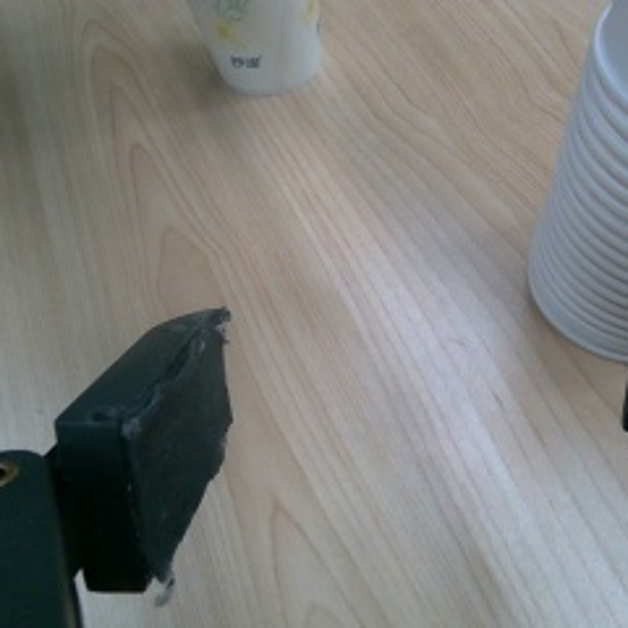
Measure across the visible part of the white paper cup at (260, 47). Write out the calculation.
Actual span ~ 5.2 cm
Edges: (210, 47), (320, 47)
Span in the image = 320 - 210 = 110 px
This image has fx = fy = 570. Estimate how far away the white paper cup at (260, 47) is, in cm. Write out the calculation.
Distance from the camera = focal length * actual span / span in the image = 570 * 5.2 / 110 = 26.9 cm
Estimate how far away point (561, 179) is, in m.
0.171
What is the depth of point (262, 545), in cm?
17.2
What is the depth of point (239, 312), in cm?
21.6
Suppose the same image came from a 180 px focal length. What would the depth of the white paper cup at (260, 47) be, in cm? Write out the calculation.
Distance from the camera = focal length * actual span / span in the image = 180 * 5.2 / 110 = 8.5 cm
